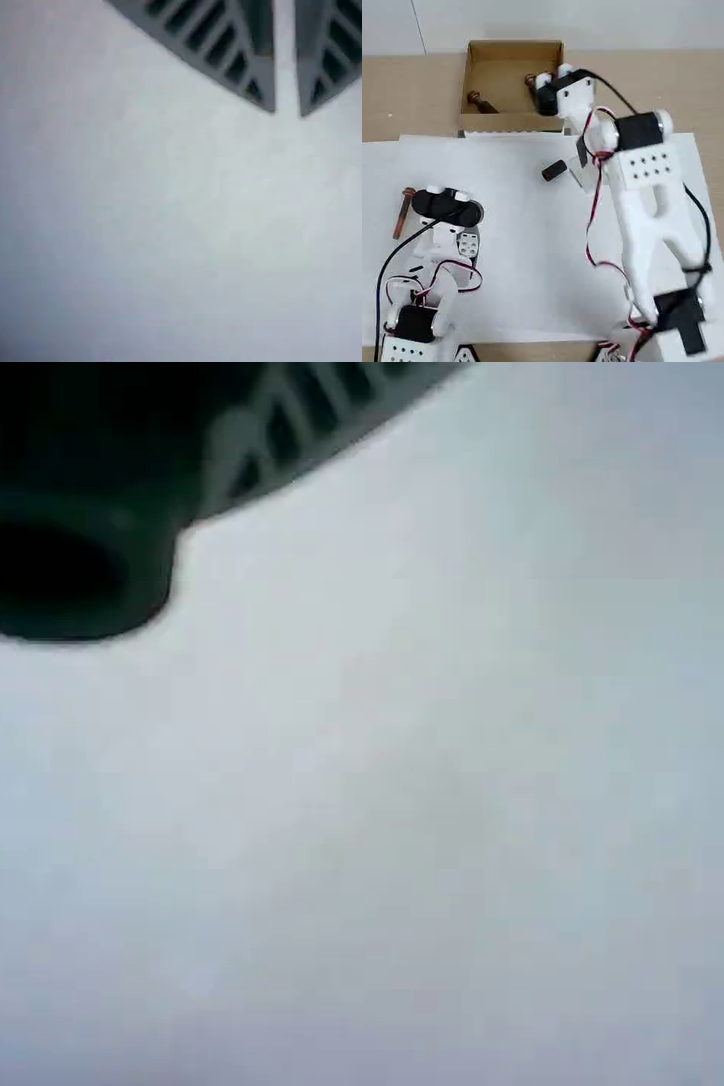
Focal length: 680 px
Question: distance from camera to the spot at (661,960)?
Answer: 28.4 cm

Question: what depth is the spot at (524,714) at
Answer: 26.1 cm

Question: In the actual world, the spot at (501,787) is how far from the spot at (413,436)?
Answer: 13.3 cm

